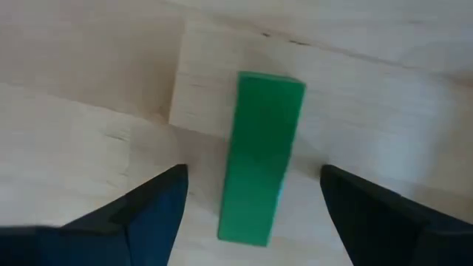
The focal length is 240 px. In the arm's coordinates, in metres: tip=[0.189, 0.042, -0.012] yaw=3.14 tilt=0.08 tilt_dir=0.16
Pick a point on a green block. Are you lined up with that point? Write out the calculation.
Green block: pixel (260, 154)
Where the gripper would land: (258, 171)
Gap right in the picture ≈ 0.000 m
Gap up in the picture ≈ 0.016 m
Picture right, in the arm's axes = (cos(yaw), sin(yaw)) = (cos(3.14), sin(3.14)) = (-1.000, 0.002)
Picture up, in the arm's axes = (-sin(yaw), cos(yaw)) = (-0.002, -1.000)
Move = gap right × picture right + gap up × picture up = 0.000 × (-1.000, 0.002) + 0.016 × (-0.002, -1.000) = (0.000, -0.016) m
New position = tip + move = (0.189, 0.042) + (0.000, -0.016) = (0.189, 0.026) m
Length of the move = √(0.000² + (-0.016)²) = 0.016 m
Lined up (within 0.02 m)? 0.016 < 0.02, so yes
